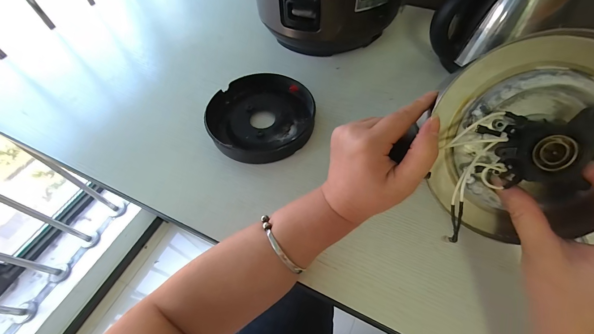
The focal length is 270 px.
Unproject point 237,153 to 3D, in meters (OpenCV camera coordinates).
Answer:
(-0.078, -0.018, 0.345)

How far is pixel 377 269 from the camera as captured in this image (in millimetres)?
284

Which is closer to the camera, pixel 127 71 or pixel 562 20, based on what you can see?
pixel 562 20

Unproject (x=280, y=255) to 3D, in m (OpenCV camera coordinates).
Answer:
(-0.015, 0.080, 0.240)

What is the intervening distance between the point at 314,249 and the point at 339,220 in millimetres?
38

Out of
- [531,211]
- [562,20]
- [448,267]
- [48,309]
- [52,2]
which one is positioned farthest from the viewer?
[48,309]

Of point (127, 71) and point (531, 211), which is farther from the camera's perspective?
point (127, 71)

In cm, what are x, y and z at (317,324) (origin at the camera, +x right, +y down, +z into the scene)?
(3.8, 29.1, 49.2)

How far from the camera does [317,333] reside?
48.8 cm

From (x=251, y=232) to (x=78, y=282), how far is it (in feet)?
3.27

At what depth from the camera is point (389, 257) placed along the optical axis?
28.8cm

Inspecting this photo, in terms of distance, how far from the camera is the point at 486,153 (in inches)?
8.21

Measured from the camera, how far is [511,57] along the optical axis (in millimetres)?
192

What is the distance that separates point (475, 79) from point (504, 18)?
274mm

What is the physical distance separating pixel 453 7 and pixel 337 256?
1.187 ft

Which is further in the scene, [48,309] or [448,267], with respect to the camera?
[48,309]

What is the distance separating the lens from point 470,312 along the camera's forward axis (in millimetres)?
254

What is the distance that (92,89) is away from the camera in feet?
2.58

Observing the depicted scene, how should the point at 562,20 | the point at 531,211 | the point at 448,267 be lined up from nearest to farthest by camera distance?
the point at 531,211 → the point at 448,267 → the point at 562,20

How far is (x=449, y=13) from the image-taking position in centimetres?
36.3

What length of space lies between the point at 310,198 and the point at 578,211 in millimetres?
197

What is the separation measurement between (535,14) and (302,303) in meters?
0.57

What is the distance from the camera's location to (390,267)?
0.930ft
